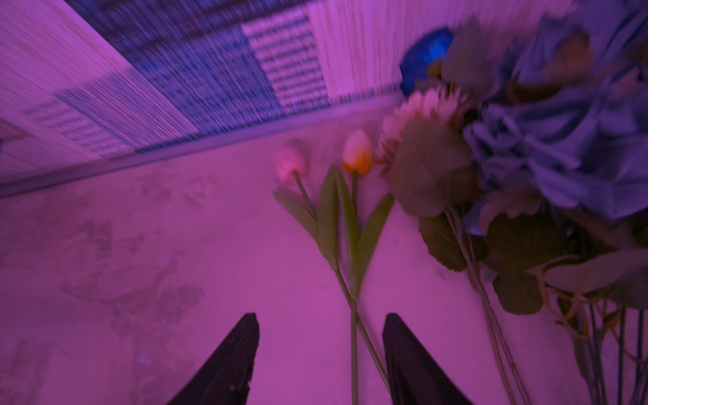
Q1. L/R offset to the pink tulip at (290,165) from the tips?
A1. 33mm to the left or so.

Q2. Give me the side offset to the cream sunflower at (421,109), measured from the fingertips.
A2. 84mm to the right, roughly.

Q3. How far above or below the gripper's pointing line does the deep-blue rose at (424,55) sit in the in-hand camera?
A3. Go 106mm up.

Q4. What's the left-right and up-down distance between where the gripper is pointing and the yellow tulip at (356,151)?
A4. Correction is 39mm to the right and 25mm up.

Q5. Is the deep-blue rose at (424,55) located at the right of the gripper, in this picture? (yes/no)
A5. yes

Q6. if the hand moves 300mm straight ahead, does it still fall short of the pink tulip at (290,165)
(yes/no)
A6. no

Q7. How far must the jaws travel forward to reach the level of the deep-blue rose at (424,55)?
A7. About 206mm, forward only.

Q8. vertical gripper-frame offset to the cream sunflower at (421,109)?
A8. Should be 66mm up.

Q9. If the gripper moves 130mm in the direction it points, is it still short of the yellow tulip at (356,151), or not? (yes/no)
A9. yes

